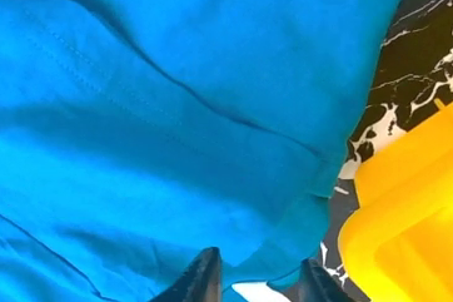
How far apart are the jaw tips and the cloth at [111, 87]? 9.6cm
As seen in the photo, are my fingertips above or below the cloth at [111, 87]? below
